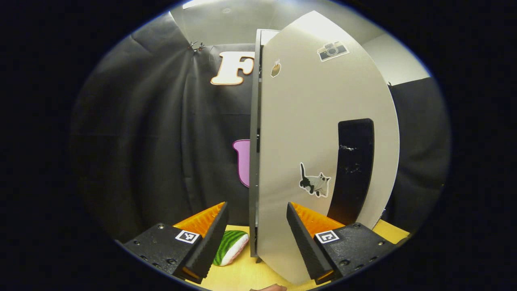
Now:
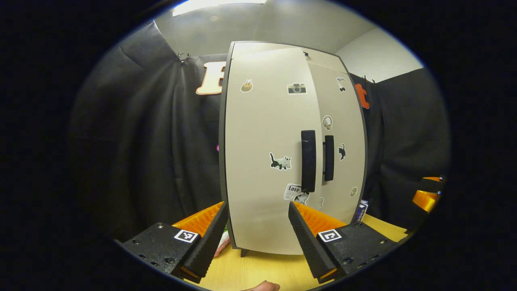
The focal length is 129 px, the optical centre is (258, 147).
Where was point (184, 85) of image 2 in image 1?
[196, 74]
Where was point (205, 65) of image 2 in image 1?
[221, 54]
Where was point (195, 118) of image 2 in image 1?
[209, 110]
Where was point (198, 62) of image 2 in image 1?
[213, 52]
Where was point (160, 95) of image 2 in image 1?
[170, 84]
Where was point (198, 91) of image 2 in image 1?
[213, 81]
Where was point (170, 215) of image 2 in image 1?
[177, 218]
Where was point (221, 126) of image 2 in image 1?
[253, 120]
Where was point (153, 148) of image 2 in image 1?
[160, 144]
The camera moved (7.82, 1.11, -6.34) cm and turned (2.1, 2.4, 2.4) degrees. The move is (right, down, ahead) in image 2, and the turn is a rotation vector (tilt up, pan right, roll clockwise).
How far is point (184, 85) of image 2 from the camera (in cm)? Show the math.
Match in image 1: (196, 74)
Lens distortion: too large to triangulate
Depth ≈ 66.1 cm
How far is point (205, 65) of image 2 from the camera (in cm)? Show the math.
Match in image 1: (221, 54)
Lens distortion: too large to triangulate
Depth ≈ 66.3 cm
